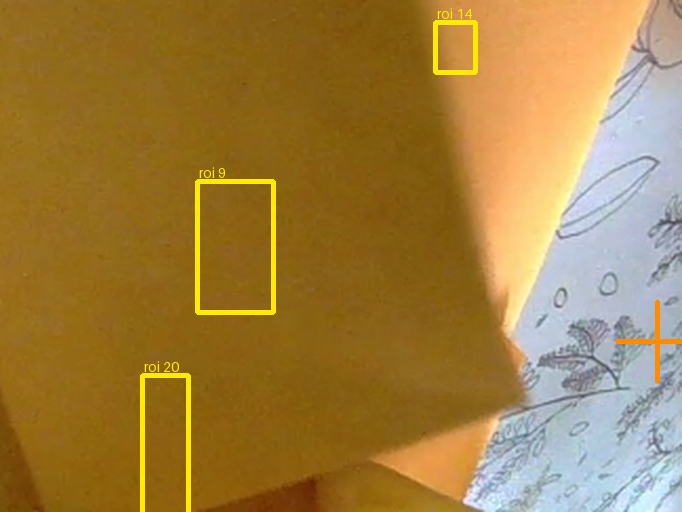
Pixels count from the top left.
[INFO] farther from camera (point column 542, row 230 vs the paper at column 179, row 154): point column 542, row 230
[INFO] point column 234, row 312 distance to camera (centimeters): 6.7
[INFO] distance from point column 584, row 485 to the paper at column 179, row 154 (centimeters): 13.8
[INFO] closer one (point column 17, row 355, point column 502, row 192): point column 17, row 355
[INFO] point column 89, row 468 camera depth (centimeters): 6.8
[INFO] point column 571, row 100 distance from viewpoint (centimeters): 8.4
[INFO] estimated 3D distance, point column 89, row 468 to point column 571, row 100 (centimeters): 5.8
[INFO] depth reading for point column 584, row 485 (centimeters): 17.0
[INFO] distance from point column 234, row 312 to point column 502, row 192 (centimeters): 3.2
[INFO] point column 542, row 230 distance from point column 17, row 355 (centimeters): 6.0
